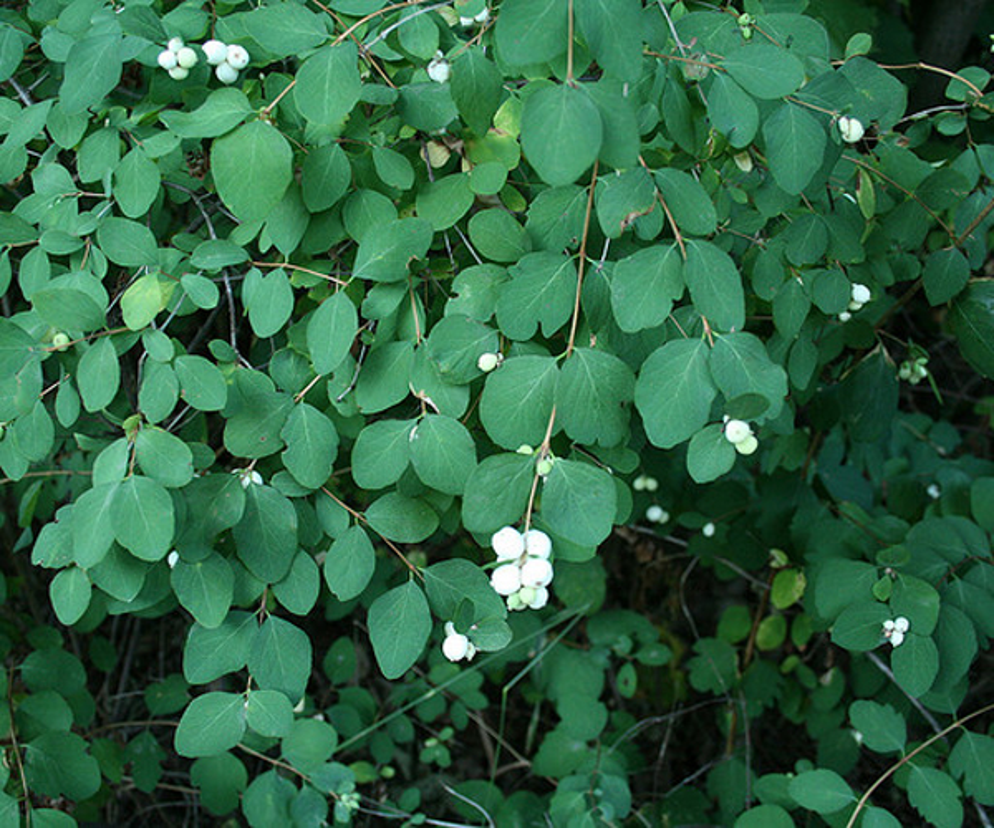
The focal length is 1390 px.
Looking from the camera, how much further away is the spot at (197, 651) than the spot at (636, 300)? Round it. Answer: 8cm
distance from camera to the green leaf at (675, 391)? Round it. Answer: 53cm
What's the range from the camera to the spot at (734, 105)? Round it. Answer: 55cm
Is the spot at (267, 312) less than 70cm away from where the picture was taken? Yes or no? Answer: yes
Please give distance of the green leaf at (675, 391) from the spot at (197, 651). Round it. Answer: 25cm
